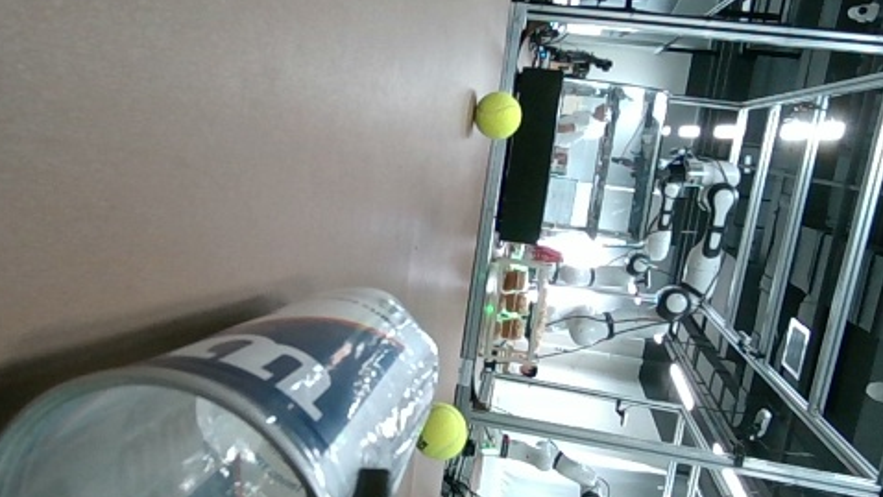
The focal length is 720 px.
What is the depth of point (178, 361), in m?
0.151
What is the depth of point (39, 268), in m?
0.153
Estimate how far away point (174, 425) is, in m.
0.201
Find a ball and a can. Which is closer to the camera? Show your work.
Ball: at (444, 436), depth ≈ 84.5 cm
Can: at (196, 449), depth ≈ 20.6 cm
Compare the depths: 20.6 < 84.5
Answer: can
